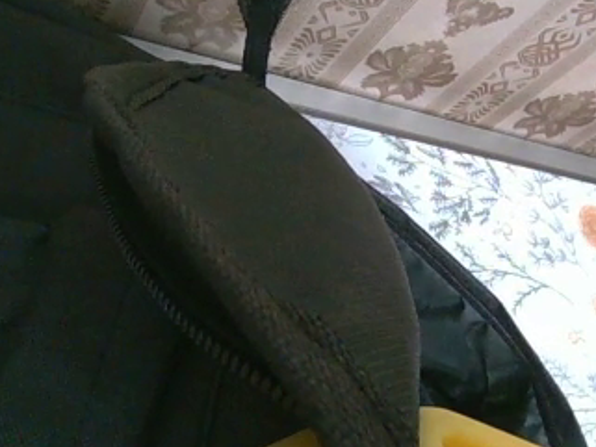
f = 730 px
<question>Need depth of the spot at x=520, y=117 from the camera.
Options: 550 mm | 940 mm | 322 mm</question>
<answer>550 mm</answer>
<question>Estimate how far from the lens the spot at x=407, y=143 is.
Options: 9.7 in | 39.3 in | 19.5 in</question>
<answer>19.5 in</answer>
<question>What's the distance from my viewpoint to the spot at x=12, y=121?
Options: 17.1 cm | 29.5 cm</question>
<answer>29.5 cm</answer>
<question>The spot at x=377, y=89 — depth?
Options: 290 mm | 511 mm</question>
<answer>511 mm</answer>
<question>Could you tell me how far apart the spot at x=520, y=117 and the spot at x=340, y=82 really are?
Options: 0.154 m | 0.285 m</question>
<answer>0.154 m</answer>
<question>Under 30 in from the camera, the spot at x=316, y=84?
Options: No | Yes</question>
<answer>Yes</answer>
